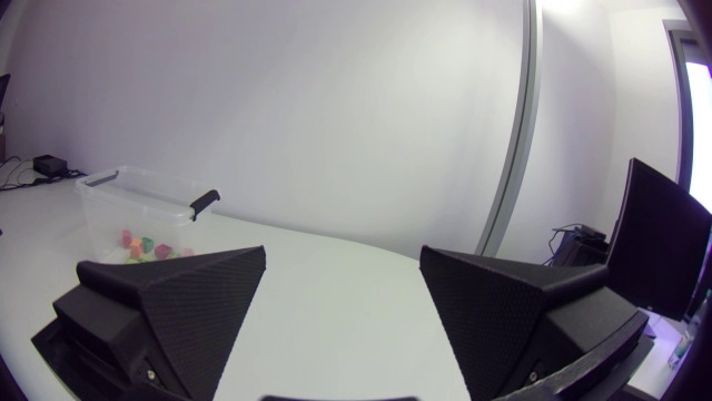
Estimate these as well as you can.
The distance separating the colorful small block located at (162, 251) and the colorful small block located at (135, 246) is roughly 0.063 m.
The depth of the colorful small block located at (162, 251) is 0.313 m.
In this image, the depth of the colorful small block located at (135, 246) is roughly 0.303 m.
